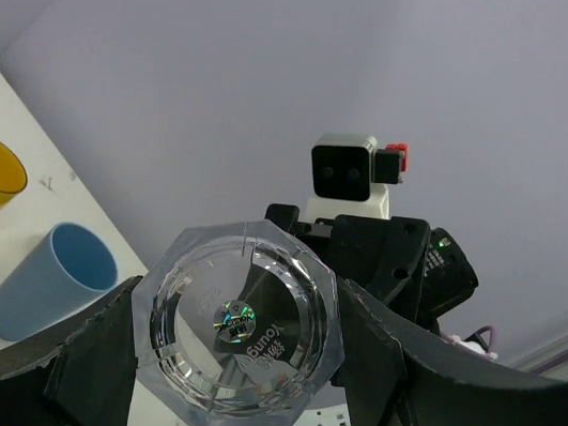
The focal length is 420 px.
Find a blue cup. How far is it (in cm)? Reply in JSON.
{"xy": [52, 283], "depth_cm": 40.4}
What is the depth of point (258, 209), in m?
0.766
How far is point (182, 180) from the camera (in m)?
0.779
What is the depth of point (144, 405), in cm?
55.9
